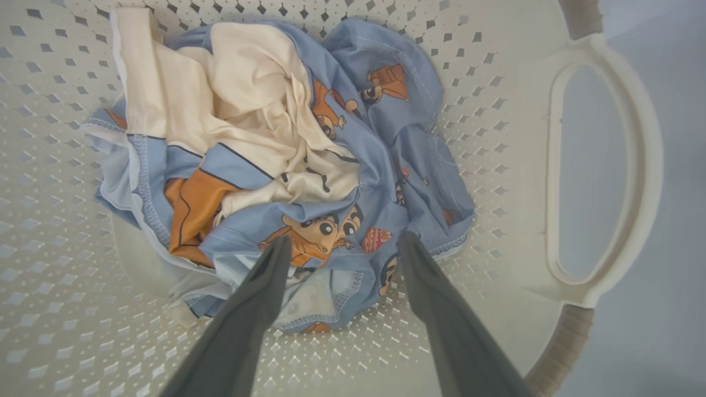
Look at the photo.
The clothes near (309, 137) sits 6 inches from the camera.
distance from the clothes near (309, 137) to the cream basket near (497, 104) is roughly 4 inches
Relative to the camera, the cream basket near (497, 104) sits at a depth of 6 inches.
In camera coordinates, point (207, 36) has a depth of 6 inches.
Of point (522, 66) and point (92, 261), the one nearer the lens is point (522, 66).
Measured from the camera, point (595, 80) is 4 inches away.
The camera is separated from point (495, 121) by 6 inches.
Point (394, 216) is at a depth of 6 inches.
